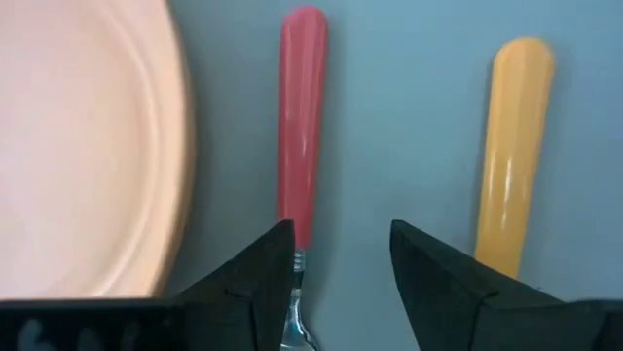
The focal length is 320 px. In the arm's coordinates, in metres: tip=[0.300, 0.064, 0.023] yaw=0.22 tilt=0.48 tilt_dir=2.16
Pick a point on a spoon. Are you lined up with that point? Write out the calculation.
Spoon: pixel (514, 155)
Going straight down, the gripper lands at: (349, 229)
Offset right in the image ≈ 0.063 m
Offset up in the image ≈ 0.028 m
Image right, in the arm's axes = (cos(yaw), sin(yaw)) = (cos(0.22), sin(0.22)) = (0.976, 0.218)
Image up, in the arm's axes = (-sin(yaw), cos(yaw)) = (-0.218, 0.976)
Move = offset right × image right + offset up × image up = 0.063 × (0.976, 0.218) + 0.028 × (-0.218, 0.976) = (0.055, 0.041) m
Target = tip + move = (0.300, 0.064) + (0.055, 0.041) = (0.355, 0.105) m
Length of the move = √(0.055² + 0.041²) = 0.069 m
Lined up (within 0.02 m)? 0.069 ≥ 0.02, so no
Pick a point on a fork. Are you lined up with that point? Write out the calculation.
Fork: pixel (303, 127)
Going straight down, the gripper lands at: (349, 229)
Offset right in the image ≈ -0.018 m
Offset up in the image ≈ 0.042 m
Image right, in the arm's axes = (cos(yaw), sin(yaw)) = (cos(0.22), sin(0.22)) = (0.976, 0.218)
Image up, in the arm's axes = (-sin(yaw), cos(yaw)) = (-0.218, 0.976)
Move = offset right × image right + offset up × image up = -0.018 × (0.976, 0.218) + 0.042 × (-0.218, 0.976) = (-0.027, 0.037) m
Target = tip + move = (0.300, 0.064) + (-0.027, 0.037) = (0.273, 0.101) m
Length of the move = √((-0.027)² + 0.037²) = 0.046 m
Lined up (within 0.02 m)? 0.046 ≥ 0.02, so no
